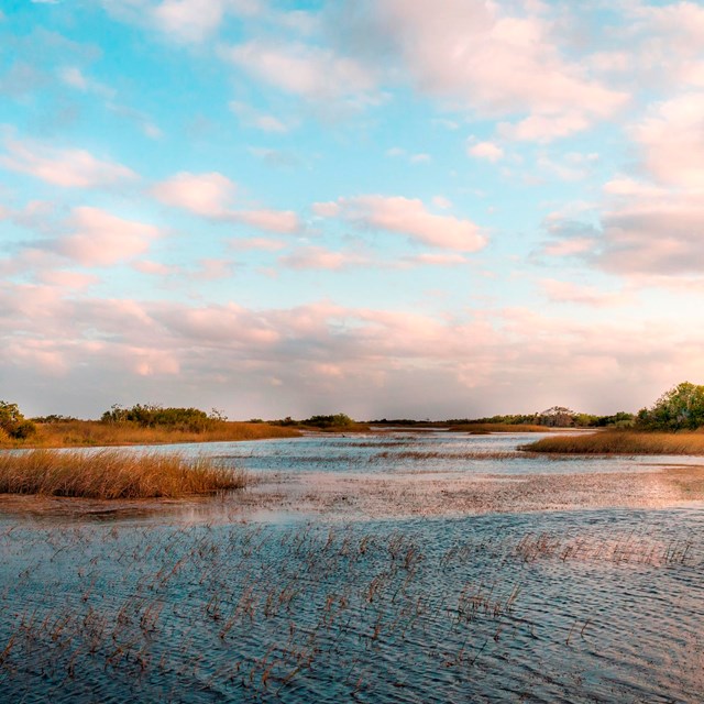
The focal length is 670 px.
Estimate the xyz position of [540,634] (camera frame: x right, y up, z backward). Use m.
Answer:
(2.76, -4.13, -9.88)

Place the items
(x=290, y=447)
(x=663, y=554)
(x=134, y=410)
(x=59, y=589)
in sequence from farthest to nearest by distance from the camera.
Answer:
(x=134, y=410) → (x=290, y=447) → (x=663, y=554) → (x=59, y=589)

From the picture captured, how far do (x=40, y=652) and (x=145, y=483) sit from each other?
17075 mm

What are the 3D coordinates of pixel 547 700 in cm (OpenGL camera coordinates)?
(221, -394, -762)

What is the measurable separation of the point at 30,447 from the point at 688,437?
4986cm

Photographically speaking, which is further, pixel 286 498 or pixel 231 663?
pixel 286 498

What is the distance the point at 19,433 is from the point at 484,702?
53.9m

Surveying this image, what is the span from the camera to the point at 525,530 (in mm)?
18344

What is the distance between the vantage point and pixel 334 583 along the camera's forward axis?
12750 mm

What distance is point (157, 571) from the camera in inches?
527

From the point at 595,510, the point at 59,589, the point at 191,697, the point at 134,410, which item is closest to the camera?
the point at 191,697

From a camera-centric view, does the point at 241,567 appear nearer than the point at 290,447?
Yes

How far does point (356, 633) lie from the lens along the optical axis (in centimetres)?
990

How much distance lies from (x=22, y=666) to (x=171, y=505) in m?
15.2

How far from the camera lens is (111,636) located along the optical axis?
9578mm

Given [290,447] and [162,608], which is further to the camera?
[290,447]

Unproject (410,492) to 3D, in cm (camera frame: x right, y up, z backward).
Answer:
(239, -569, -2736)

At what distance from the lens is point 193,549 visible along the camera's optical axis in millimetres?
15516

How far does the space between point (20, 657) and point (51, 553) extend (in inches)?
264

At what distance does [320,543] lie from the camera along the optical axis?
1639cm

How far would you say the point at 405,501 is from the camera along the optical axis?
24594mm

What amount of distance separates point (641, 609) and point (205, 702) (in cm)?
734

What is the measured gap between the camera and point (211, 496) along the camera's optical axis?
25.8 meters
